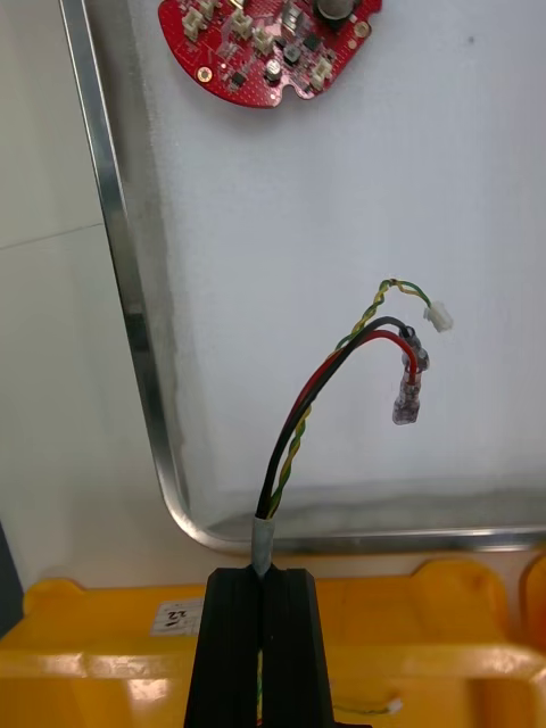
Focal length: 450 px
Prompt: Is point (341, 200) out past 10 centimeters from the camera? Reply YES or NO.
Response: YES

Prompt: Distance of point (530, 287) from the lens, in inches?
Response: 8.0 inches

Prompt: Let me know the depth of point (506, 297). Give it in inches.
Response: 8.1 inches

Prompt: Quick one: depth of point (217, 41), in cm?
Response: 18.9 centimeters

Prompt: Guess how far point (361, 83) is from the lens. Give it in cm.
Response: 19.7 centimeters

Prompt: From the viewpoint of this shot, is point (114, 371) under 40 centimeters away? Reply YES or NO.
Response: YES

